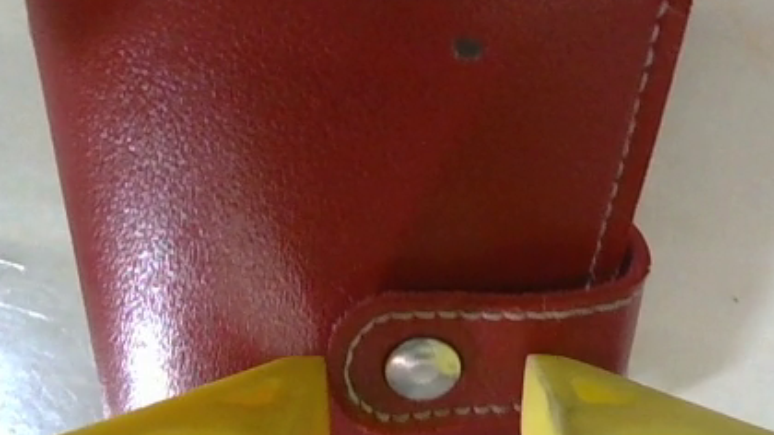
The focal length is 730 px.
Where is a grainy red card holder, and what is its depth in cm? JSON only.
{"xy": [356, 117], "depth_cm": 8.0}
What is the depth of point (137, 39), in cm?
7.7
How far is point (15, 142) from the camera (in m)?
0.110
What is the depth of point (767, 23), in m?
0.092
